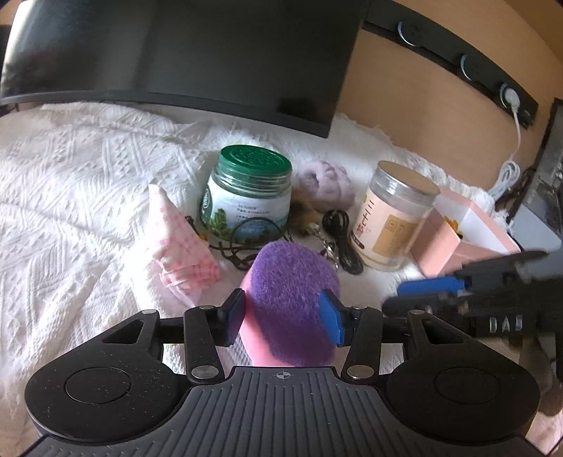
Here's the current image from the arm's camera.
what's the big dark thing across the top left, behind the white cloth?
a dark, flat screen-like panel

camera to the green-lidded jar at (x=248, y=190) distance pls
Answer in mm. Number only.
208

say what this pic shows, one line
A black gripper in front of a small cluster of household items, including jars and a pink box, on a wrinkled white cloth.

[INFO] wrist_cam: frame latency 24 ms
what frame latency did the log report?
The log reported a frame latency of 24 ms.

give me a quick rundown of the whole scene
A rumpled white cloth covers the surface, with two jars, a pink box, a pale pink packet-like item and some dark cords on it. A purple and pink object sits front and center, right by the black gripper. A dark panel and a tan wall are in the background, with a white cable at the right.

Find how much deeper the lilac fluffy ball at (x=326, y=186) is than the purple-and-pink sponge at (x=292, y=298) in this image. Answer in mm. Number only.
191

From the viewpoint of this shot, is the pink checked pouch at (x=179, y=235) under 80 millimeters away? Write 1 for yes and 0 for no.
0

